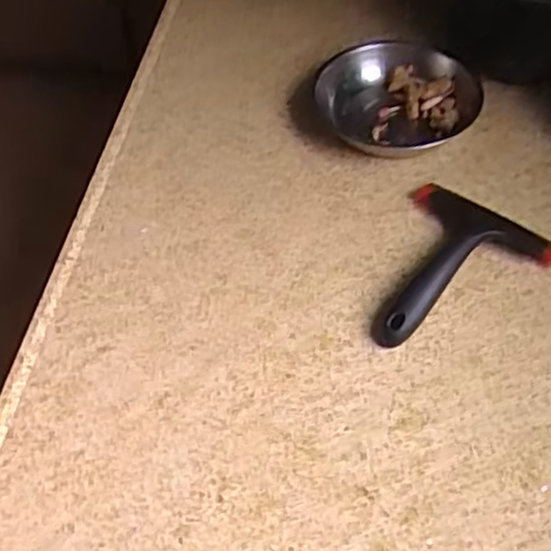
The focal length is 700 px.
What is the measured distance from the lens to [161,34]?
0.807 metres

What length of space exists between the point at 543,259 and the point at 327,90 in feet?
0.897

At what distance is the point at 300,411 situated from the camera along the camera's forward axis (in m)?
0.505

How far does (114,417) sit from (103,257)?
159 millimetres

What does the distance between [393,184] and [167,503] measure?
0.345 meters

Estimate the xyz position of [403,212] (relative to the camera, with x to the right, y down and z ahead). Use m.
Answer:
(0.114, -0.056, 0.618)

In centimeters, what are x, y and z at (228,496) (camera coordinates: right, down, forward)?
(-3.2, 15.1, 47.0)

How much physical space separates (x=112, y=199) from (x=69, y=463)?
0.263 metres

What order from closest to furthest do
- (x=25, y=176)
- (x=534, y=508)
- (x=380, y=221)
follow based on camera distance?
(x=534, y=508) → (x=380, y=221) → (x=25, y=176)

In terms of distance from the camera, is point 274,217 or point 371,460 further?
point 274,217

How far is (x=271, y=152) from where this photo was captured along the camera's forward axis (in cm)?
67.9

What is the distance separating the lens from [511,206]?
24.21 inches

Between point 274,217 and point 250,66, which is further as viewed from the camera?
point 250,66

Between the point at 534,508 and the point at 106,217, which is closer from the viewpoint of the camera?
the point at 534,508

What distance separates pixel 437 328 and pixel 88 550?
300 millimetres

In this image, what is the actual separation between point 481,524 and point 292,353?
0.182m

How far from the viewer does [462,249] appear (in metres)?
0.556

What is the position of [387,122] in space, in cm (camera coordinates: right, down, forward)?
(11.0, -14.9, 68.8)

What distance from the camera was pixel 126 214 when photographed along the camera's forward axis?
0.644 meters

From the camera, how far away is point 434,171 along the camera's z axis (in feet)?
2.103

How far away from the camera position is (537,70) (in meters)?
0.661

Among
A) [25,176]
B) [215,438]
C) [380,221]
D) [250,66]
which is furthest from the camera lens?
[25,176]

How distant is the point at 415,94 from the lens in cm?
70.2
